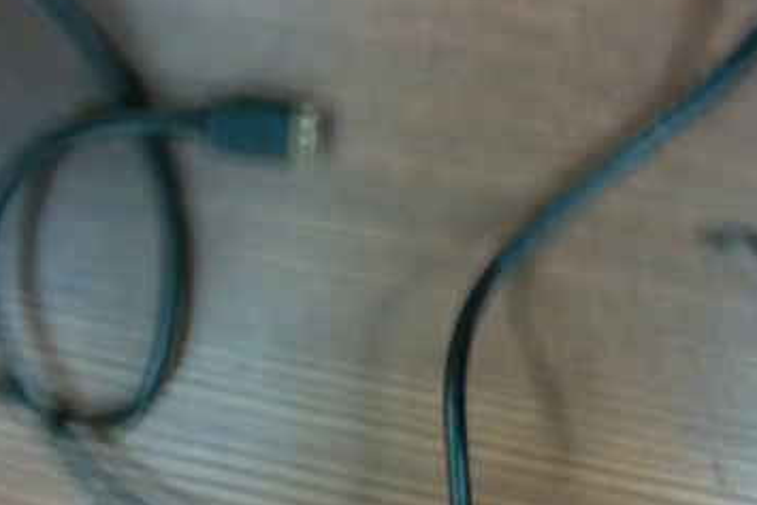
Q1. Longest side of the small plug located at x=267, y=128 — how long?
(A) 0.02 metres
(B) 0.03 metres
A1. (B) 0.03 metres

Q2. With the gripper opened to 0.03 metres, will the small plug located at x=267, y=128 fit between the fingers?
(A) Yes
(B) No
A2. (A) Yes

